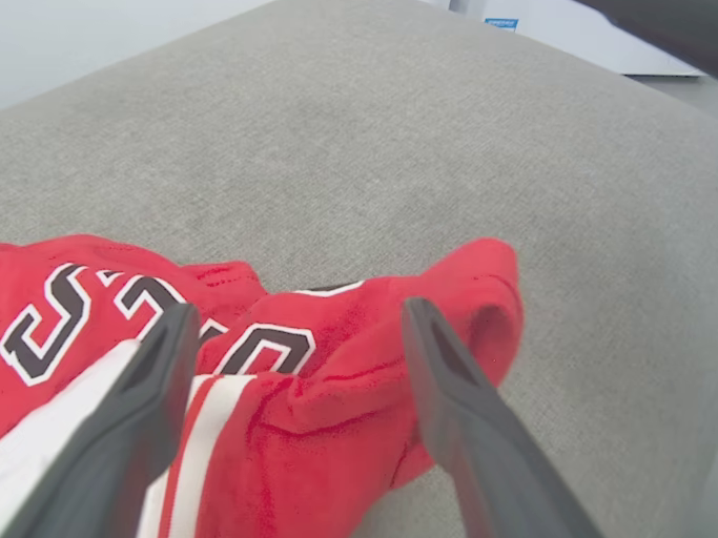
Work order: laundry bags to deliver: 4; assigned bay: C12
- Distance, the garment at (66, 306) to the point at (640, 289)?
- ~11.5 inches
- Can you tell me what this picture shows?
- Two dark gripper fingers reach over a crumpled red garment with white parts and black-and-white lettering, lying on a grey textured surface.
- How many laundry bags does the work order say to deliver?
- The work order says to deliver 4 laundry bags.
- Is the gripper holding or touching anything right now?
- Its fingers are at a piece of red fabric, though it isn't clear whether they have gripped it.
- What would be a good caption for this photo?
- A gripper reaches for a rumpled red and white garment on a grey surface.
